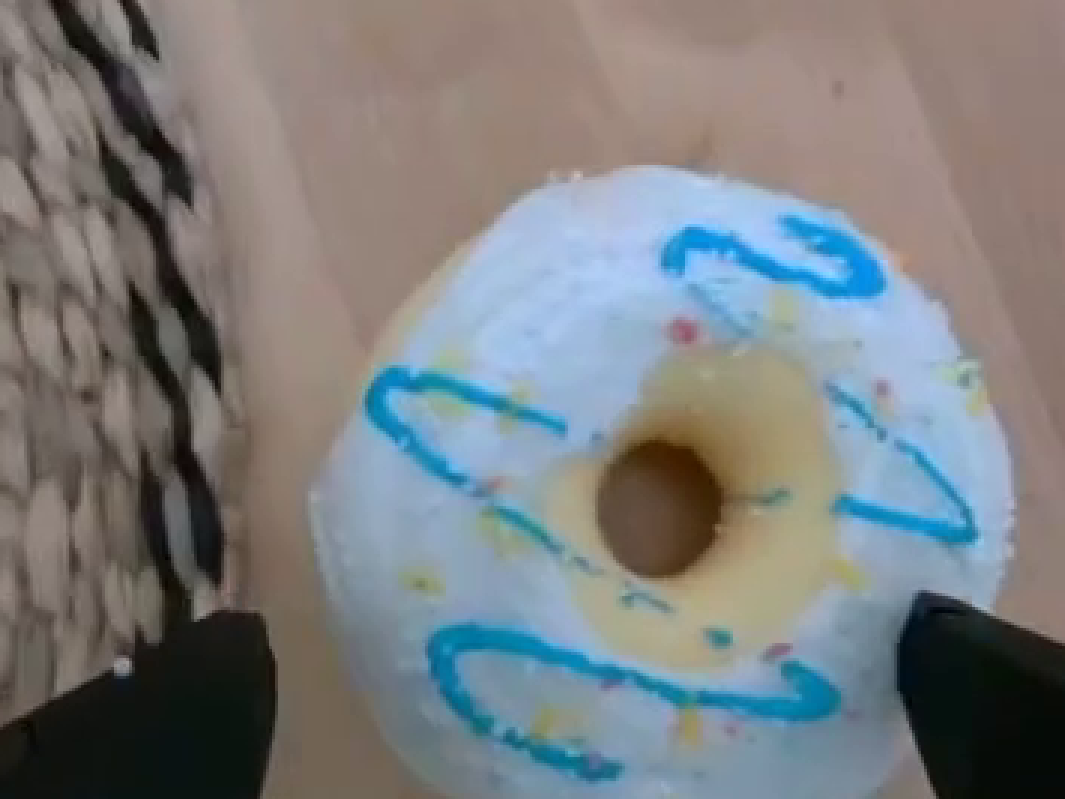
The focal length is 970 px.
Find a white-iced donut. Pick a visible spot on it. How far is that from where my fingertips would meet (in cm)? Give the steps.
Where the fingertips would meet: at (592, 634), depth ≈ 10.9 cm
White-iced donut: at (650, 713), depth ≈ 9.8 cm
Ahead = object depth - fingertip depth = 9.8 - 10.9 = -1.1 cm
Right of the fingertips ≈ 0.5 cm
Down from the fingertips ≈ 0.6 cm
Total distance = √(ahead² + right² + down²) = √((-1.1)² + 0.5² + 0.6²) = 1.3 cm
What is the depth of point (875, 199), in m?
0.140
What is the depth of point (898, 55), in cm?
14.4
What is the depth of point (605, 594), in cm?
10.0
